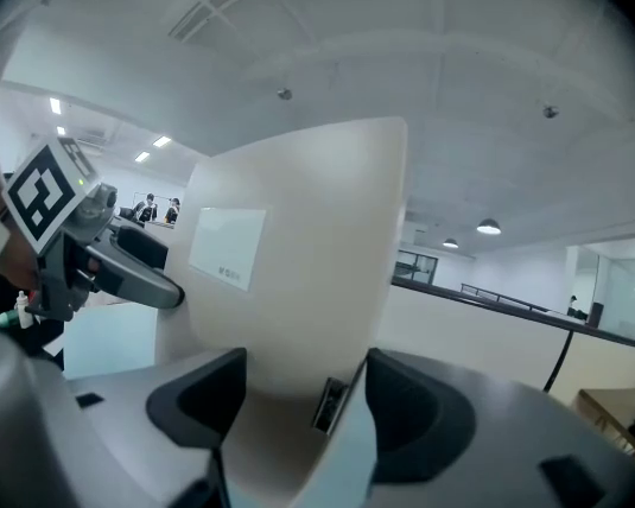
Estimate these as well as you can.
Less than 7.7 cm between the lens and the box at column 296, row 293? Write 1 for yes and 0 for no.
0
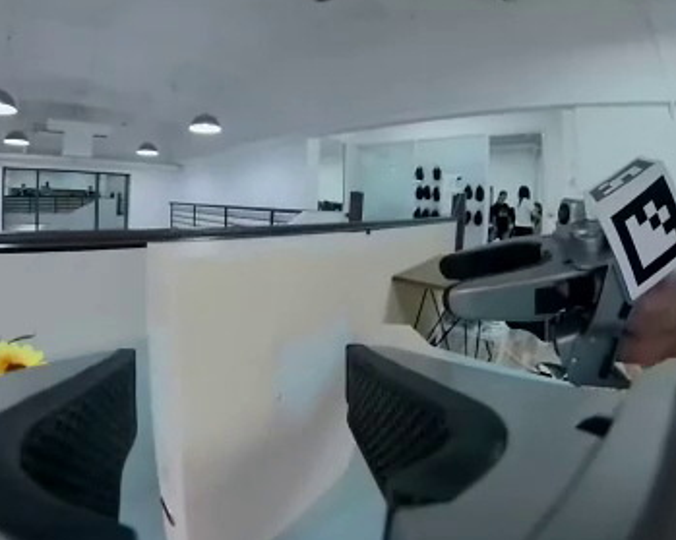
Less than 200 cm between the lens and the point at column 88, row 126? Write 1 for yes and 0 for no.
0
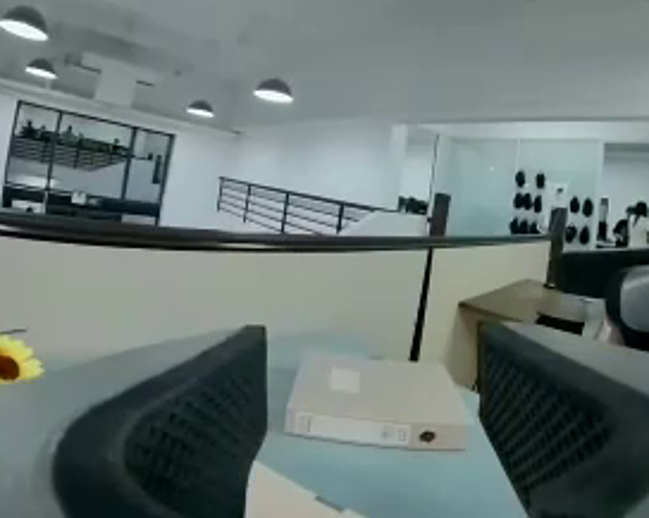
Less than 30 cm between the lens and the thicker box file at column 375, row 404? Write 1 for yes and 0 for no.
0
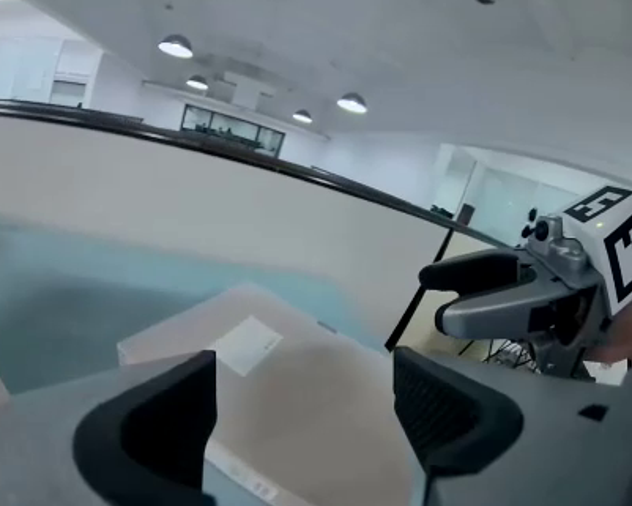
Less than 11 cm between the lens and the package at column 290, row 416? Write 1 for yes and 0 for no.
0
